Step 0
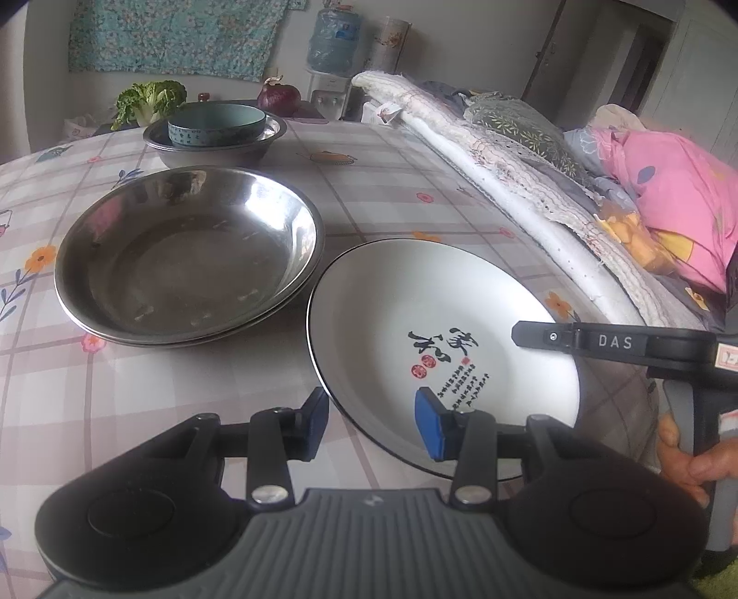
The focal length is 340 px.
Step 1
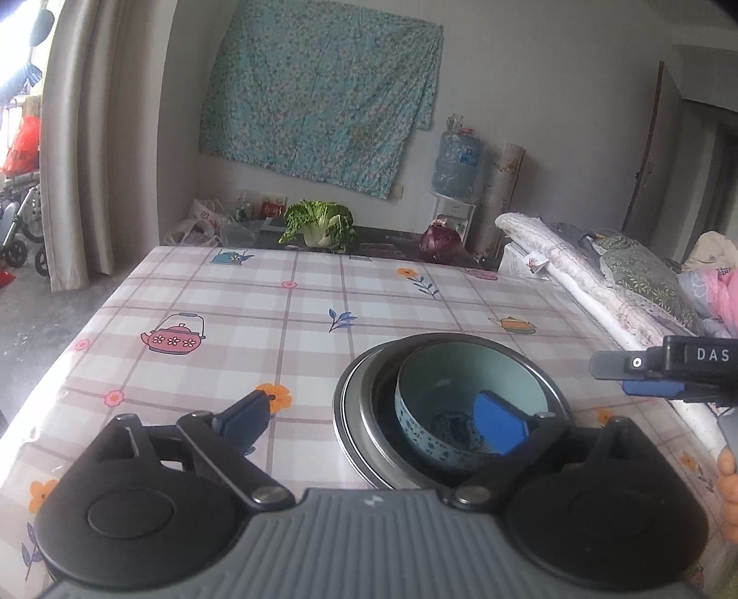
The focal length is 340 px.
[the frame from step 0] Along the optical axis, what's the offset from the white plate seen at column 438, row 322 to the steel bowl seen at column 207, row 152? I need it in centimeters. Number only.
4.0
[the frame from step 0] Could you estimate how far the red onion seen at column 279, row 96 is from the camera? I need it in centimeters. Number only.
58.5
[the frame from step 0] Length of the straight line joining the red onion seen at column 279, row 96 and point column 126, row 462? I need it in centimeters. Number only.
72.4
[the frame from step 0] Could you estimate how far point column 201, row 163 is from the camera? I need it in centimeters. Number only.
29.2
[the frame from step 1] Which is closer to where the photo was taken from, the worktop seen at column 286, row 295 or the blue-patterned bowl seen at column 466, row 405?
blue-patterned bowl
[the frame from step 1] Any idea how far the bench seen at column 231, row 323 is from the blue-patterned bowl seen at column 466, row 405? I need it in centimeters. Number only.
26.8
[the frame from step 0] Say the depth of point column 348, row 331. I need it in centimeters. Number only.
20.2
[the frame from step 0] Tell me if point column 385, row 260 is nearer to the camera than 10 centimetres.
No.
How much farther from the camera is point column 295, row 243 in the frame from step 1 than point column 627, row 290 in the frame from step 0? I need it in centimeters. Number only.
41.0
